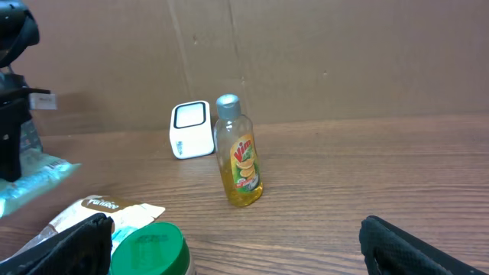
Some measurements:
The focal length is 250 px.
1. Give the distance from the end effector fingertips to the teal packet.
About 14.8in.
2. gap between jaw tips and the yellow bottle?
About 9.8in.
